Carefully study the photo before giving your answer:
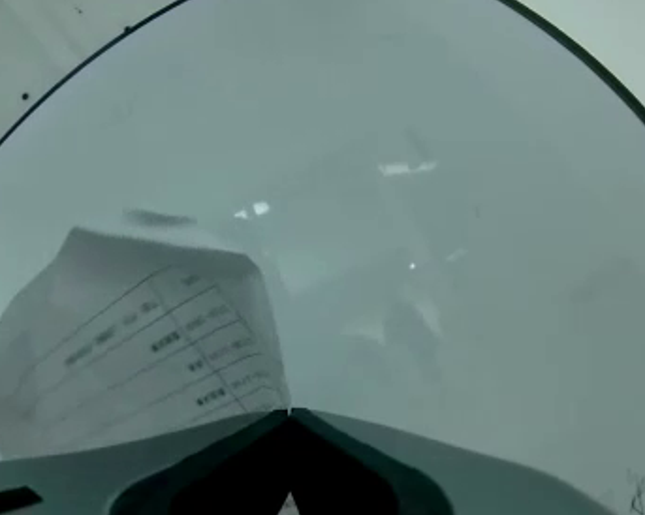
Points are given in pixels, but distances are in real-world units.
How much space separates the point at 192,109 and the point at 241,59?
0.244 feet

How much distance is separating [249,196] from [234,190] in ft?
0.044

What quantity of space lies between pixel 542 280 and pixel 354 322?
108 mm

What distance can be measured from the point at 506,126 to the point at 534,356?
151 millimetres

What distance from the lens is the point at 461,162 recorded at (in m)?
0.171

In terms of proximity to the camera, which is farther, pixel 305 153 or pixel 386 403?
pixel 305 153

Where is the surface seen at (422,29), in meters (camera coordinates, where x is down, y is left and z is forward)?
(-0.214, -0.097, 0.224)

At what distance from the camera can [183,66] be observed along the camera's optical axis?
261 mm

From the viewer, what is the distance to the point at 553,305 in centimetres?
13.4

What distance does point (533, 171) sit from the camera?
0.531 feet

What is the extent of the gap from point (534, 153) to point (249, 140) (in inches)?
7.95

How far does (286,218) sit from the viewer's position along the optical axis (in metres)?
0.174

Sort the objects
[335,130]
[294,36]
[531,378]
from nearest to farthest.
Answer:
1. [531,378]
2. [335,130]
3. [294,36]

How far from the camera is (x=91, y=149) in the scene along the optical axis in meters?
0.245

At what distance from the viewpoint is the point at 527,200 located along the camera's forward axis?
15.6 centimetres

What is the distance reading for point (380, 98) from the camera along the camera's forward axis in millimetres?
198

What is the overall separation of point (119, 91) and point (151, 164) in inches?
6.92

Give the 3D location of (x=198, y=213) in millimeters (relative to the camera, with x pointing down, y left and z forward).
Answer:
(-32, 86, 186)

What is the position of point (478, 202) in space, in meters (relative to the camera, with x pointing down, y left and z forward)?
(-0.033, -0.093, 0.160)

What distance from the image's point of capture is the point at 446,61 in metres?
0.204

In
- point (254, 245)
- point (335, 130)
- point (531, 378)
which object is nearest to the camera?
point (531, 378)

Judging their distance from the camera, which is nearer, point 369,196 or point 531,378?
point 531,378

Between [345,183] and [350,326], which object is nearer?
[350,326]
